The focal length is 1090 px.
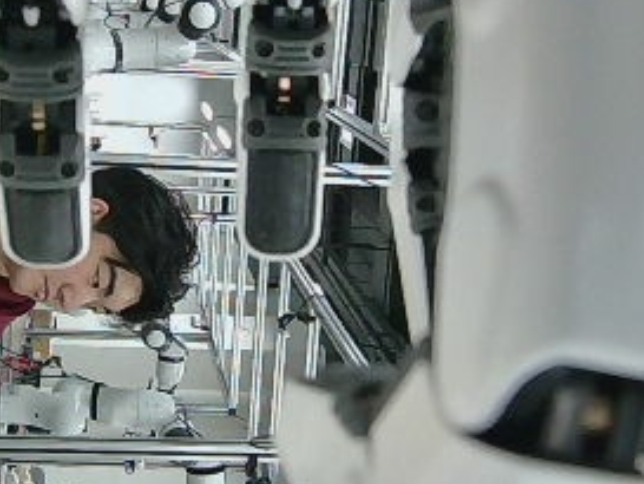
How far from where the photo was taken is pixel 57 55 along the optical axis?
0.602ft

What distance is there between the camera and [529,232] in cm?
8.7

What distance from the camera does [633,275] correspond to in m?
0.086

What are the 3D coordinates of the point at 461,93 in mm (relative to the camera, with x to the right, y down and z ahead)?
(11, -12, 92)

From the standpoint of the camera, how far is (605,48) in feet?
0.272

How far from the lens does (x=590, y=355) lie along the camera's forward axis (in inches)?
3.42

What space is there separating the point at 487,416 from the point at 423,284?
0.069 meters

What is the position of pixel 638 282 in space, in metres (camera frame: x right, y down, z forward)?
(0.023, 0.003, 0.086)

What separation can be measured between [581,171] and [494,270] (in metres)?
0.011

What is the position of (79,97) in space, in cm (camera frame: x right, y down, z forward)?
(-4.4, -2.6, 19.3)

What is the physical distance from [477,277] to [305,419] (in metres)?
0.042

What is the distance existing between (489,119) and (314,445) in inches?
1.94

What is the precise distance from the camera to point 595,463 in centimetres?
9.6

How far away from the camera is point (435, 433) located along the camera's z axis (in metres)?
0.099

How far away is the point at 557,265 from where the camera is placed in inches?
3.40

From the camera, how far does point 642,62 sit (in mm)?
83
